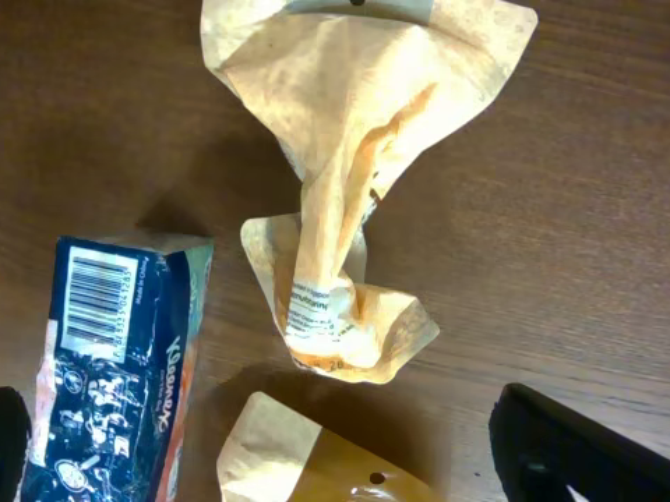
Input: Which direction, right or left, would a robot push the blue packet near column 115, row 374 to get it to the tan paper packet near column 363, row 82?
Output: right
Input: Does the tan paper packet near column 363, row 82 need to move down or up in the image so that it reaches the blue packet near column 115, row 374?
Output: down
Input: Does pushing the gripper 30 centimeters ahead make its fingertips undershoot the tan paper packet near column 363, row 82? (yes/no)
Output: no
